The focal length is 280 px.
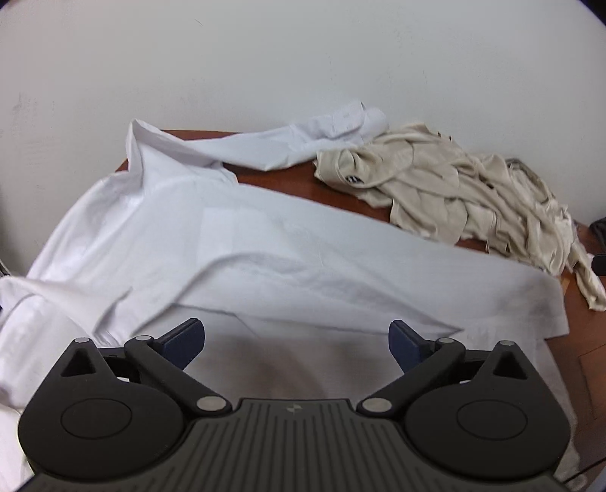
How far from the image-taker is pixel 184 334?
4.35 inches

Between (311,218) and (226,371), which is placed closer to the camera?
(226,371)

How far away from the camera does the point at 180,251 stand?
0.235 metres

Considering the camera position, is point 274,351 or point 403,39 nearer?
point 274,351

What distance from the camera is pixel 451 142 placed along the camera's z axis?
486mm

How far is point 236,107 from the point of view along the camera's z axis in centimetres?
46.2

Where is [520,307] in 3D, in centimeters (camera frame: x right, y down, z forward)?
(27.0, 6.2, 26.2)

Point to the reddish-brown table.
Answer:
[303,193]

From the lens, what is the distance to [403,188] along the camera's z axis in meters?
0.403

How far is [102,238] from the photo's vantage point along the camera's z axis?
24.4 cm

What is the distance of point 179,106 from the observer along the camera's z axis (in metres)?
0.451

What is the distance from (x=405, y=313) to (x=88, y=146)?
0.694 meters

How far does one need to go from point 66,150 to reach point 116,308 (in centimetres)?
58.1

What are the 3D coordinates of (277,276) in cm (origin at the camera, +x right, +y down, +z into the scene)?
(-1.7, 1.7, 23.2)

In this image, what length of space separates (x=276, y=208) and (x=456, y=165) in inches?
13.67

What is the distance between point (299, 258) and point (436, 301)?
138 millimetres

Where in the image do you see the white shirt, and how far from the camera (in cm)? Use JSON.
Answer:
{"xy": [265, 242], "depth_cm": 24.5}

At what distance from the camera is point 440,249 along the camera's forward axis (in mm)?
340

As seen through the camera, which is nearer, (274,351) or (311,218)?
(274,351)
